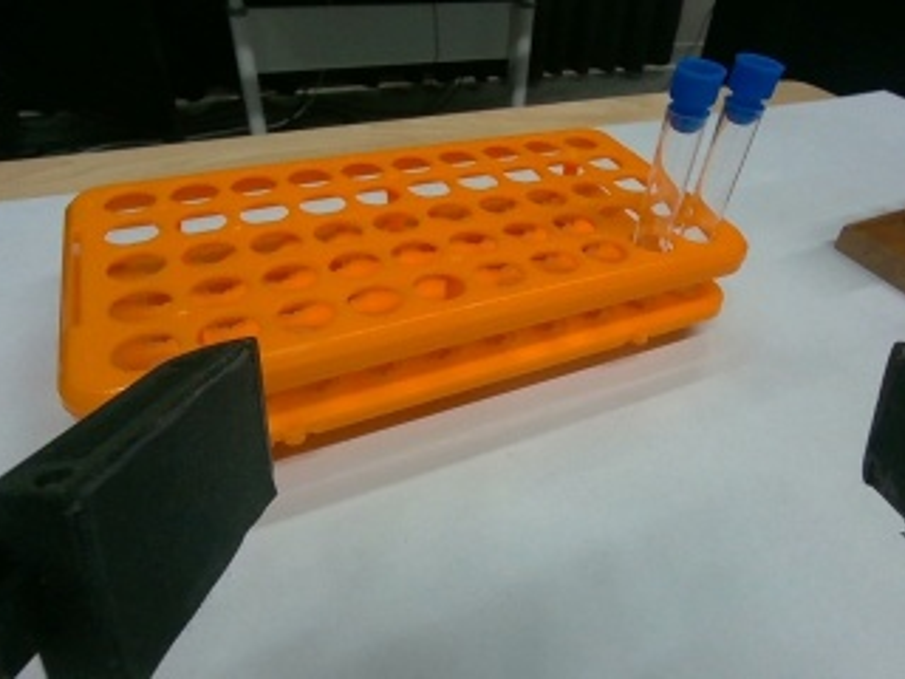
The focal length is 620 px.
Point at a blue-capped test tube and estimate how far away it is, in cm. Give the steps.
Location: (697, 77)
Opposite edges: (645, 248), (703, 61)
Size in the image = sqrt((703 - 645)^2 + (248 - 61)^2) = 196 px
True size ≈ 6.7 cm
Distance = focal length * true size / size in the image = 620 * 6.7 / 196 = 21.2 cm
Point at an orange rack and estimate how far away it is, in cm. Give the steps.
Location: (431, 270)
Opposite edges: (62, 332), (744, 249)
Size in the image = sqrt((744 - 62)^2 + (332 - 249)^2) = 687 px
True size ≈ 23.9 cm
Distance = focal length * true size / size in the image = 620 * 23.9 / 687 = 21.6 cm
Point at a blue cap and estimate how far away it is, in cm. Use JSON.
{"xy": [756, 72], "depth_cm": 20.3}
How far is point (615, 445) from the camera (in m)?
0.23
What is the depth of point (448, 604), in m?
0.17
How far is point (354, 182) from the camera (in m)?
0.26
